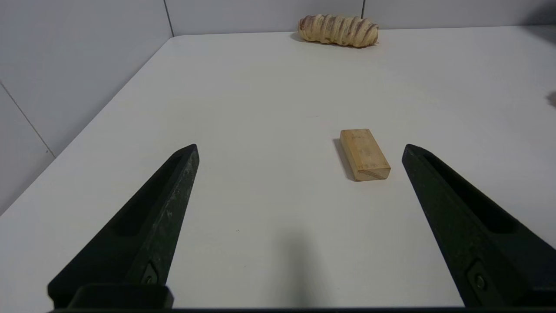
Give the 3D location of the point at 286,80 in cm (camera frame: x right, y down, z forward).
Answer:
(1.6, -10.8, 40.9)

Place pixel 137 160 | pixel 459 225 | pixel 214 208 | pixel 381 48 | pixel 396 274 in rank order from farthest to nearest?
pixel 381 48 > pixel 137 160 > pixel 214 208 > pixel 396 274 > pixel 459 225

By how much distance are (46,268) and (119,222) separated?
0.18 meters

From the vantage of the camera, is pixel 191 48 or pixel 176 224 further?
pixel 191 48

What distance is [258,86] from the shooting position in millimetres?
396

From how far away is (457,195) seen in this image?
8.8 cm

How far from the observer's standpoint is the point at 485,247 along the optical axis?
7.3cm

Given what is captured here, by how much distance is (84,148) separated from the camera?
305 millimetres

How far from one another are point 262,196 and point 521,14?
651 mm

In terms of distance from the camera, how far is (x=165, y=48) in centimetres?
51.5

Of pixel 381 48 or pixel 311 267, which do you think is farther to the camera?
pixel 381 48

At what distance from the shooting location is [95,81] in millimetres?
358

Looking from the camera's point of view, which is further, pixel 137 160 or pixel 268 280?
pixel 137 160

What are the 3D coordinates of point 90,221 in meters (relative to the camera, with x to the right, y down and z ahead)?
(-0.154, 0.055, 0.232)

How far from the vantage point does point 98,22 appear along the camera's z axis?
1.184ft

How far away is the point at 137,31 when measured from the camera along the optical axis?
446 millimetres

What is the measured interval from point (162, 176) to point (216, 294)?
124 millimetres

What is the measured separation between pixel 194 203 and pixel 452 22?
60.5 cm

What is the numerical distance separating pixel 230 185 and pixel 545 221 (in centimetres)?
25.8

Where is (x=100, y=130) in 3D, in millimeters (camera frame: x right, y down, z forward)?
(-208, -29, 332)

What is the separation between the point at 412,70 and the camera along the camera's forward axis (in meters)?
0.42

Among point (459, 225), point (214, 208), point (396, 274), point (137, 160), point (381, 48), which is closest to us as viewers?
point (459, 225)

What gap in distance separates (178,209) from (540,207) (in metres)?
0.29
